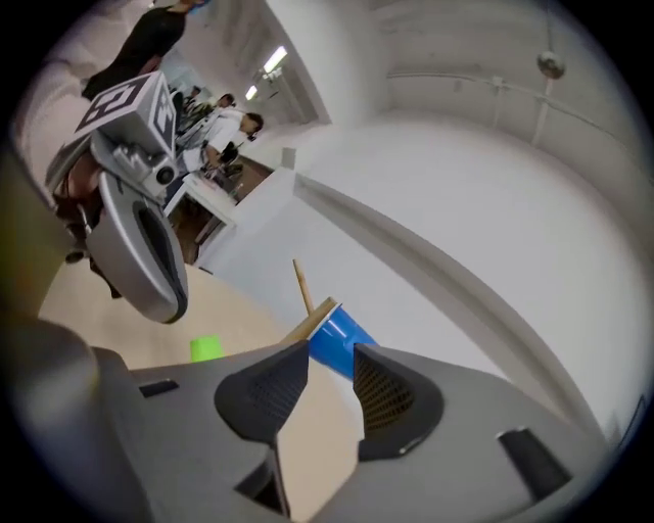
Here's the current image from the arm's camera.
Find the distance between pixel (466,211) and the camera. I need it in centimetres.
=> Somewhere near 56.1 centimetres.
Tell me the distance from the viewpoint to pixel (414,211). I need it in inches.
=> 26.6 inches, roughly.
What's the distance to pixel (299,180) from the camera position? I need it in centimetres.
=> Estimated at 145.1 centimetres.
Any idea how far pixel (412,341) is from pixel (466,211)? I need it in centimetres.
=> Around 64.5 centimetres.
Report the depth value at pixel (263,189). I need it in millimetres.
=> It's about 1440 millimetres away.
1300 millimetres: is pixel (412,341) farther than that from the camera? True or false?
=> false
